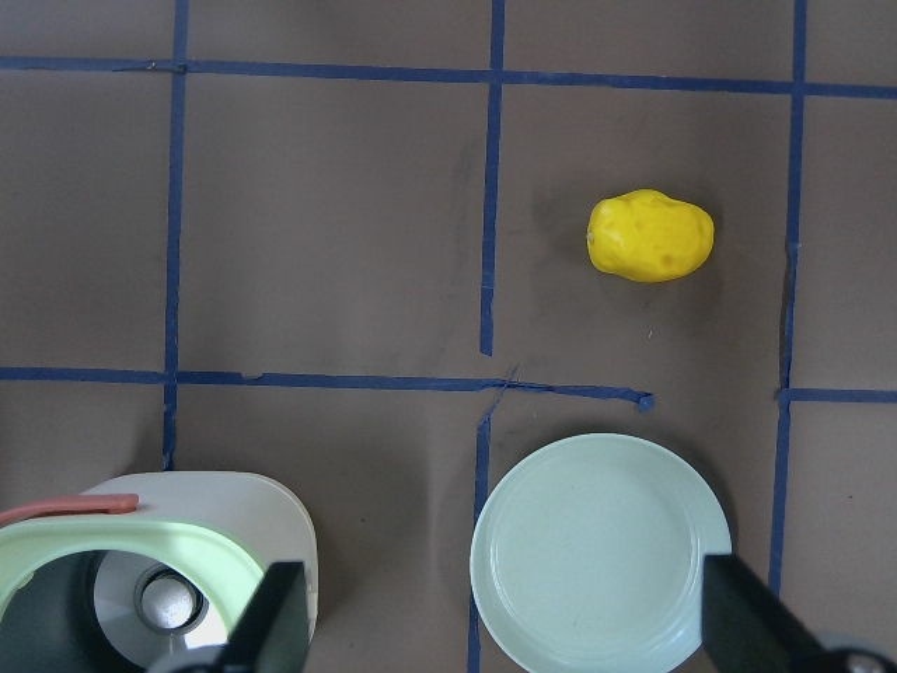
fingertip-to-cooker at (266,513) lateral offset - Left by 134 millimeters
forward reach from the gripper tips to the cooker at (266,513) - 258 millimeters
